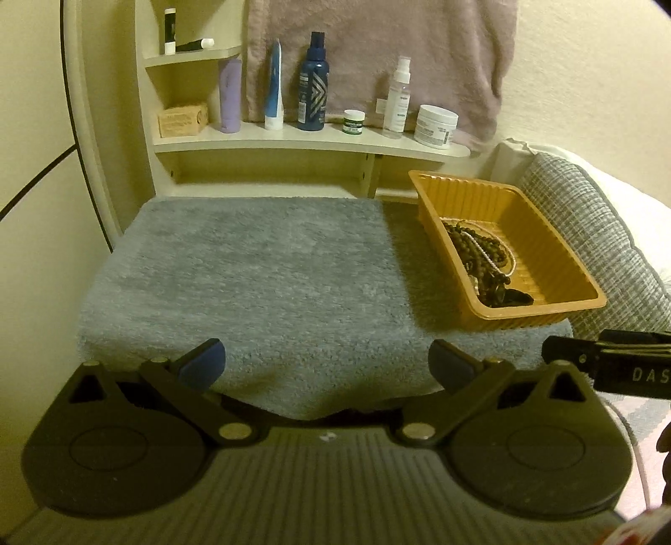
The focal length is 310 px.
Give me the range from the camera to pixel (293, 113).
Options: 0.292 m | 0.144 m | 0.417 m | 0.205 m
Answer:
0.417 m
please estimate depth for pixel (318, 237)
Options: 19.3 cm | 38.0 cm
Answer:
38.0 cm
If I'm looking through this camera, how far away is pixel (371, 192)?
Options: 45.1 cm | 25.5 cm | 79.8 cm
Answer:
45.1 cm
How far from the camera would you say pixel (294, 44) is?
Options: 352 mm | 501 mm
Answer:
352 mm
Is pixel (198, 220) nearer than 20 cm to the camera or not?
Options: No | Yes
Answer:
No
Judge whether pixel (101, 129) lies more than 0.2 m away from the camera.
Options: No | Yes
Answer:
Yes
